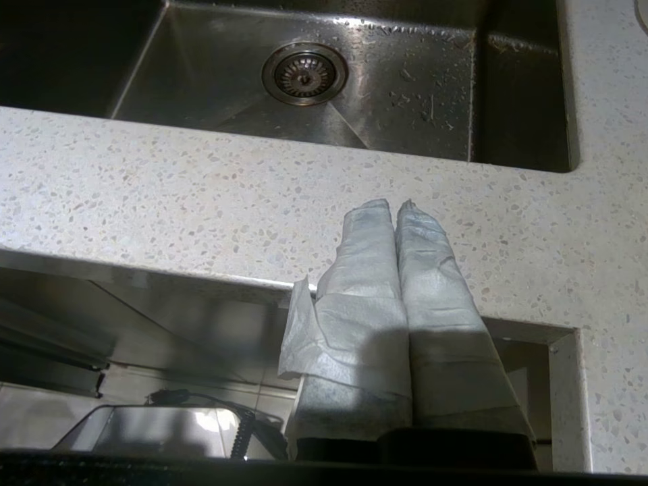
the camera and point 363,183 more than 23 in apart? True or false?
False

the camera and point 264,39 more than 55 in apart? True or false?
False

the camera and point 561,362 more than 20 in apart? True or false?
False

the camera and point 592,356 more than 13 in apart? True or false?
False

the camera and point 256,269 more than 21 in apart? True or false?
False

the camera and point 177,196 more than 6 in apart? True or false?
True

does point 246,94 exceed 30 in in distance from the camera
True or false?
False

